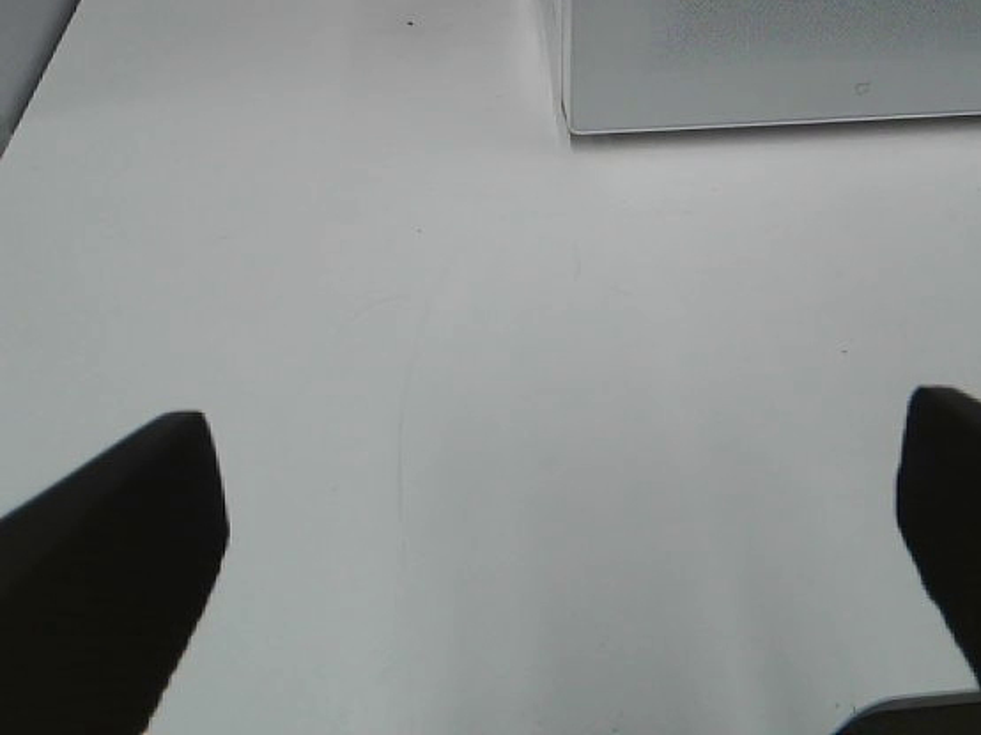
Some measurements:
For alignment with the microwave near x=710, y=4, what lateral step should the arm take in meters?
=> The lateral move that lines the hand up with the microwave is 0.084 m right.
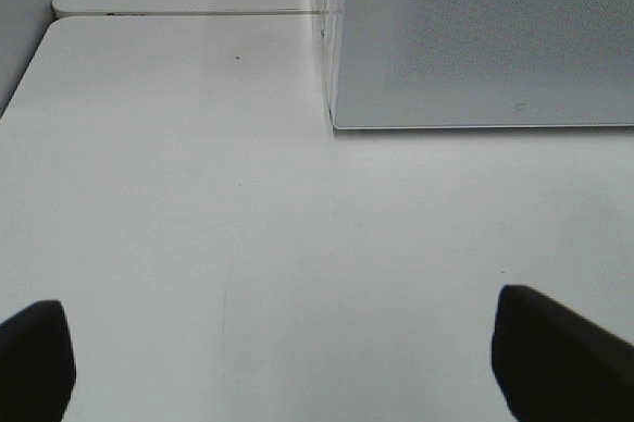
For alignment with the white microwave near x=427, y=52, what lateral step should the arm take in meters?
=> The lateral move that lines the hand up with the white microwave is 0.131 m right.
